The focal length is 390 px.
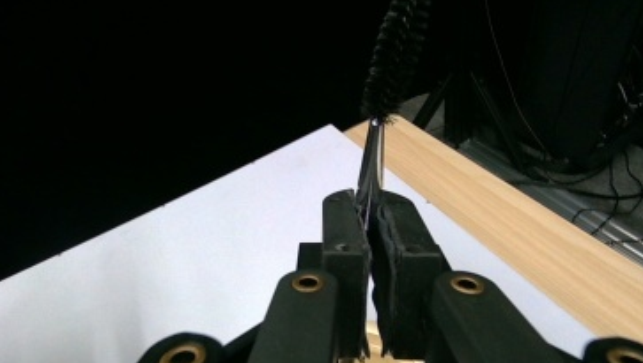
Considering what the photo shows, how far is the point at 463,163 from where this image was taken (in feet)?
1.535

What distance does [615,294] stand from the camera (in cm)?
31.5

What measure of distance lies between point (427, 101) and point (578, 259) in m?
1.075

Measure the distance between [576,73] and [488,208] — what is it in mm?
946

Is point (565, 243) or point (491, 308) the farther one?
point (565, 243)

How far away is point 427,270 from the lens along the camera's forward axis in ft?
0.247

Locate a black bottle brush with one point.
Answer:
(399, 41)

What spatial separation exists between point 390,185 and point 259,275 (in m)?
0.173

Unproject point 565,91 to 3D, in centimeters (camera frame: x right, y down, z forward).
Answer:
(73.0, -27.0, 114.3)

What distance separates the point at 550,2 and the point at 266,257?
1.114 meters

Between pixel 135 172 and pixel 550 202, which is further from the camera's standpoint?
pixel 550 202

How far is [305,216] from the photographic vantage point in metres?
0.420

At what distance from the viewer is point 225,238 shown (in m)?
0.420

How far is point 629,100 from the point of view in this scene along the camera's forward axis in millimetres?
1209

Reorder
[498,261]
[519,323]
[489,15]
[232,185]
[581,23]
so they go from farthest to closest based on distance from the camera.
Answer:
[489,15] → [581,23] → [232,185] → [498,261] → [519,323]

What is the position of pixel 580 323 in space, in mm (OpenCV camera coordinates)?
(195, 107, 283)

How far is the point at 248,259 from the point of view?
0.391m

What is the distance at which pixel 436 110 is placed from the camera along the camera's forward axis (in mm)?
1359
